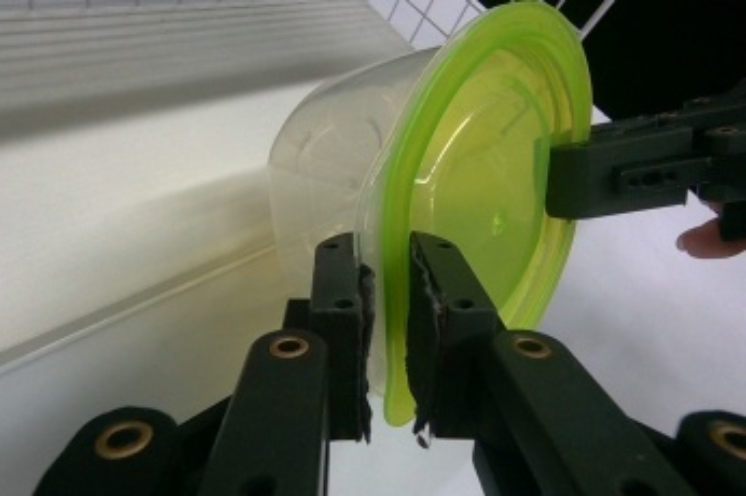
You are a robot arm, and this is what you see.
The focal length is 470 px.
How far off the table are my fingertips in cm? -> 7.1 cm
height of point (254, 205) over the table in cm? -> 0.0 cm
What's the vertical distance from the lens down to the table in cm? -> 15.7 cm
